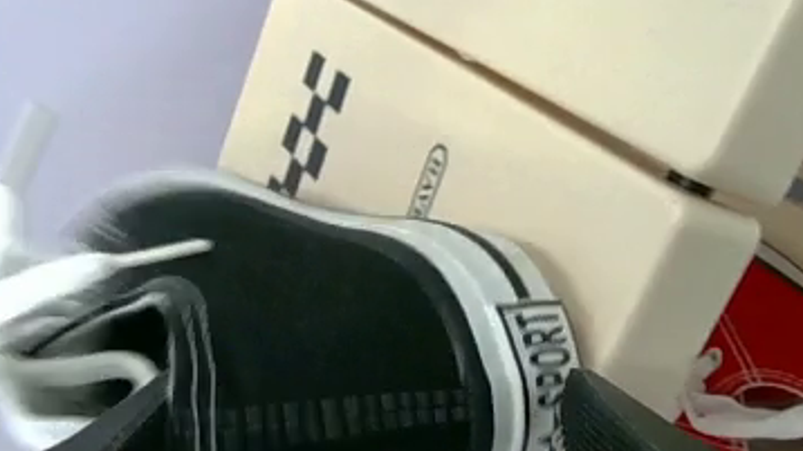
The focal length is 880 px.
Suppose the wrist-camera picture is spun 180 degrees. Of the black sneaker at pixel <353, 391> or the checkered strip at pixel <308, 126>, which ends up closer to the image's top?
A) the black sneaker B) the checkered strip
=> A) the black sneaker
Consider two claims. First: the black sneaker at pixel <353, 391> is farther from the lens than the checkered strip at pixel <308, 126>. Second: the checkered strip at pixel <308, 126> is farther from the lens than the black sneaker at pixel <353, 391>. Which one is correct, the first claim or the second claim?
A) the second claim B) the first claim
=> A) the second claim
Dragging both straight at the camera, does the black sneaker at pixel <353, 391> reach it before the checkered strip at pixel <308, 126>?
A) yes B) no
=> A) yes
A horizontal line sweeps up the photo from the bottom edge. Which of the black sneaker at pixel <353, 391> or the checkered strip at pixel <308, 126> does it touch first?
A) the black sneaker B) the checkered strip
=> A) the black sneaker
